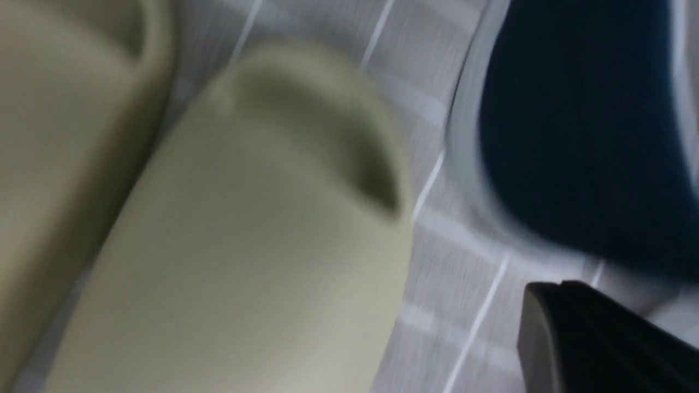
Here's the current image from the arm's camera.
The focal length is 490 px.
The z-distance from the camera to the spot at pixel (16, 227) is 0.14 metres.
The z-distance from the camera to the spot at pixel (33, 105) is 0.14 metres.
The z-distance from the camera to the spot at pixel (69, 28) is 0.15 metres.
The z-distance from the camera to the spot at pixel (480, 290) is 0.23 metres.
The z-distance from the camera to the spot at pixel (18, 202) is 0.14 metres.
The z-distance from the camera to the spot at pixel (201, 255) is 0.14 metres.
